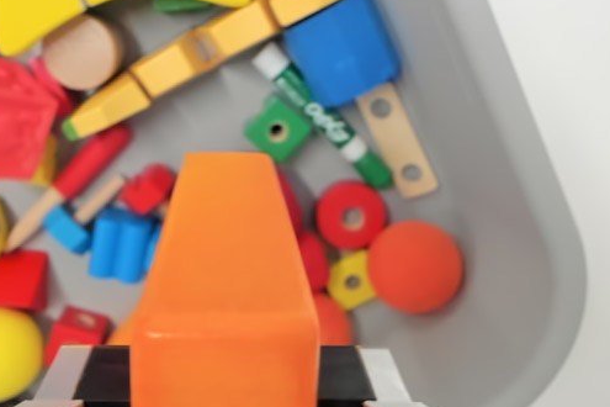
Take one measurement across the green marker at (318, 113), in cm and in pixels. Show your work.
Actual size ≈ 11.9 cm
Opposite edges: (262, 51), (385, 186)
Apparent size = sqrt((385 - 262)^2 + (186 - 51)^2) = 183 px
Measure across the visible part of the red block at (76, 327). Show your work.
Actual size ≈ 4.1 cm
Opposite edges: (48, 339), (104, 317)
Apparent size = sqrt((104 - 48)^2 + (339 - 317)^2) = 60 px
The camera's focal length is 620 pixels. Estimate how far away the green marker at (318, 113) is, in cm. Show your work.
Depth = focal length * actual size / apparent size = 620 * 11.9 / 183 = 40.3 cm
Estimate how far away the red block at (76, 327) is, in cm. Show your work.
Depth = focal length * actual size / apparent size = 620 * 4.1 / 60 = 42.4 cm
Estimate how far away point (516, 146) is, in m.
0.308
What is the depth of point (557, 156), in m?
0.431
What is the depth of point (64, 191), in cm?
41.1
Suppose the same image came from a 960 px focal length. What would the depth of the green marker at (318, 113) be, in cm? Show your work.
Depth = focal length * actual size / apparent size = 960 * 11.9 / 183 = 62.4 cm
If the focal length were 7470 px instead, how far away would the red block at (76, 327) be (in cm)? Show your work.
Depth = focal length * actual size / apparent size = 7470 * 4.1 / 60 = 510.4 cm
